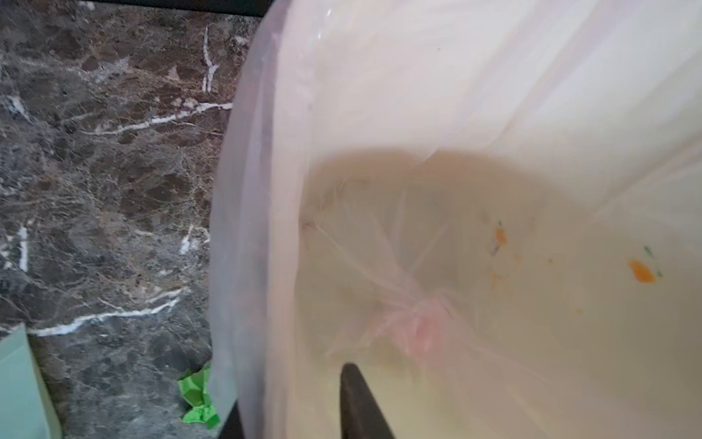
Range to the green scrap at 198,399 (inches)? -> 11.1 inches
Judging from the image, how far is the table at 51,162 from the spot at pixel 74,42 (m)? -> 0.124 meters
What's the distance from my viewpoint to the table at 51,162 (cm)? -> 28.9 centimeters
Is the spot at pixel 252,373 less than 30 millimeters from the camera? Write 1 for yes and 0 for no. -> 0
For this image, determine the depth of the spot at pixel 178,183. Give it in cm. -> 31.4 centimeters
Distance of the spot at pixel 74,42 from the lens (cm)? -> 30.3 centimeters
